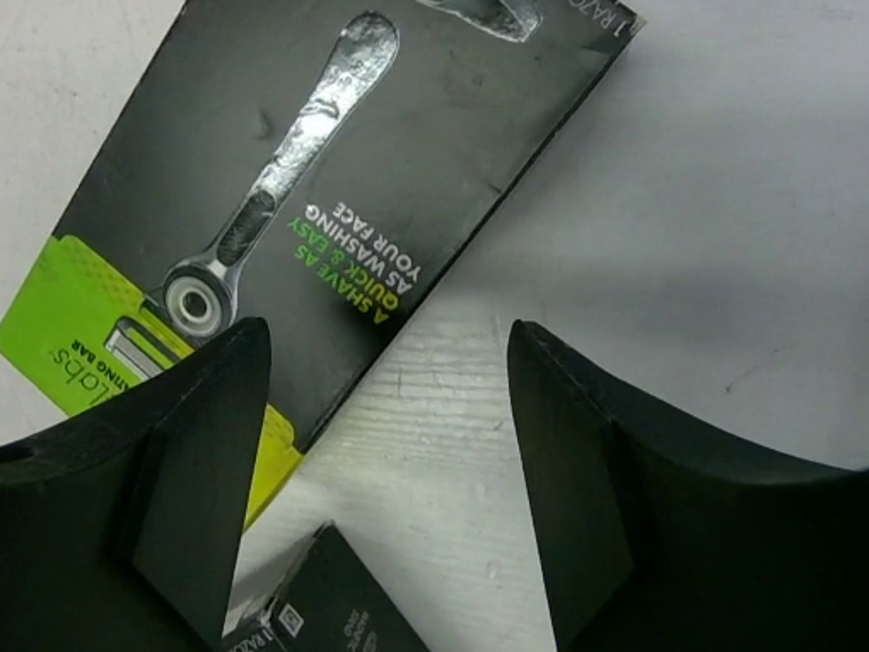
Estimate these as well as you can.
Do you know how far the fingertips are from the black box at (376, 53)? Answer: 6.6cm
